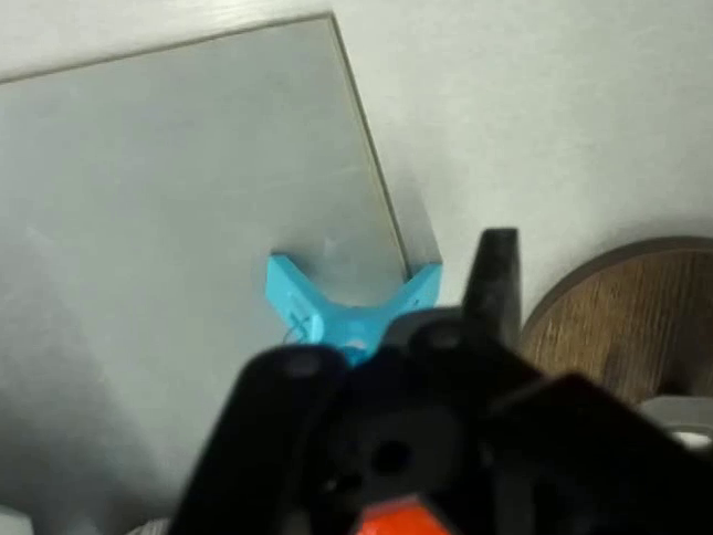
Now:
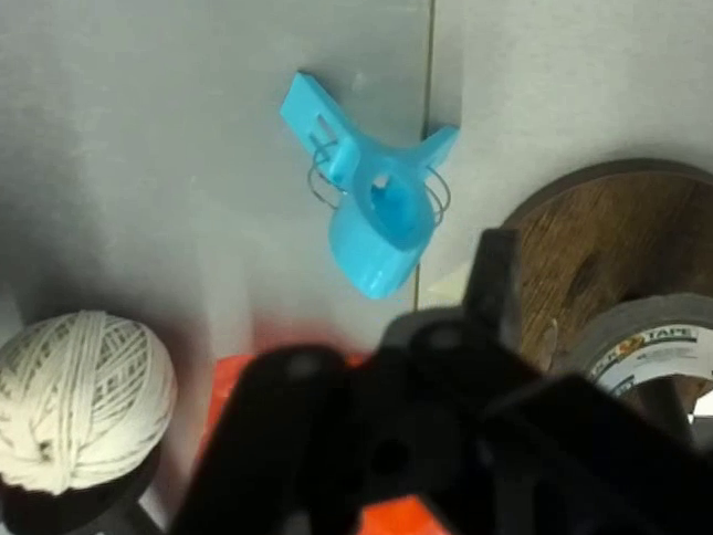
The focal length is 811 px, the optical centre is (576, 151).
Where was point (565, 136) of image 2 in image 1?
[548, 242]
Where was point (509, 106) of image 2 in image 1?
[482, 229]
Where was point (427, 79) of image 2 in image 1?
[394, 225]
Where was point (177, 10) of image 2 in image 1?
[147, 229]
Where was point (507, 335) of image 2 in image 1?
on the gripper
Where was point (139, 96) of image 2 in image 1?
[140, 314]
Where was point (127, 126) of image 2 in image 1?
[138, 343]
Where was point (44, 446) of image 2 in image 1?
out of view
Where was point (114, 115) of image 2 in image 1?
[123, 337]
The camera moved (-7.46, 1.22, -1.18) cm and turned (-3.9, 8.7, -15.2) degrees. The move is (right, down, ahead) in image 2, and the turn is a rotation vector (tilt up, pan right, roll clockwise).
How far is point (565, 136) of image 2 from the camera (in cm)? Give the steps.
Match in image 1: (548, 242)
Lens distortion: small
With the camera's turn undone = (548, 242) rotated by (3.9, -8.7, 15.2) degrees = (409, 161)
Shift in x = 409 - 565 = -156 px
Pixels from centre = 409 - 576 = -167 px
Depth = (focal length · move right - pixels from centre · move ahead) / shift = (811 · (-7.46) - (-167) · (-1.18)) / (-156) = (-6050.06 - 197.06) / (-156) = -6247.12 / (-156) = 40.0 cm
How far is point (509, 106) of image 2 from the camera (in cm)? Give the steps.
Match in image 1: (482, 229)
Lens distortion: small
With the camera's turn undone = (482, 229) rotated by (3.9, -8.7, 15.2) degrees = (345, 131)
Shift in x = 345 - 509 = -164 px
Pixels from centre = 345 - 576 = -231 px
Depth = (focal length · move right - pixels from centre · move ahead) / shift = (811 · (-7.46) - (-231) · (-1.18)) / (-164) = (-6050.06 - 272.58) / (-164) = -6322.64 / (-164) = 38.6 cm
